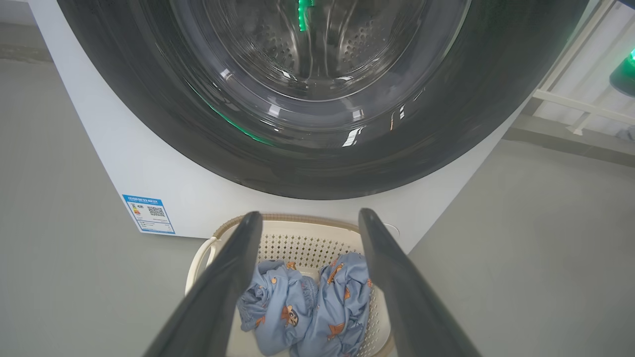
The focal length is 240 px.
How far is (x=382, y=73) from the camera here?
12.33 inches

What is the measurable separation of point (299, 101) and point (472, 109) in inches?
8.14

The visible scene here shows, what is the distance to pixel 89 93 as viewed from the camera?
0.946ft

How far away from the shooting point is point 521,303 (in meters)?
0.530

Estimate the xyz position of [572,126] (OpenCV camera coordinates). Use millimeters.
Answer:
(1400, -258, 1265)

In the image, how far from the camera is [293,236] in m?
0.467

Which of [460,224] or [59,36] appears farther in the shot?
[460,224]

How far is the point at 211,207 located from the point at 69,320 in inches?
10.97

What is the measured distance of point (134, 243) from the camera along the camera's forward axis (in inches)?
19.00

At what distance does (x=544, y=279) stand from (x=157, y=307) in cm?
86.1

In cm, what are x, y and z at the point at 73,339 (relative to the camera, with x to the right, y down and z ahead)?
(-36.7, 25.4, 35.3)

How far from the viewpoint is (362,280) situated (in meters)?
0.380

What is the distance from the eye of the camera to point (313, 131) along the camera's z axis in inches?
12.83

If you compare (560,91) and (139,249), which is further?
(560,91)

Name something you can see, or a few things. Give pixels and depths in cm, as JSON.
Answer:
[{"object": "door", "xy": [317, 149], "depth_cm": 31.8}, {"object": "basket", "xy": [297, 243], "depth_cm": 47.7}]

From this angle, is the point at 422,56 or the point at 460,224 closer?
the point at 422,56

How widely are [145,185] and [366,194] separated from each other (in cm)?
34.9

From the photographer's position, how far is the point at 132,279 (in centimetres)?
43.5
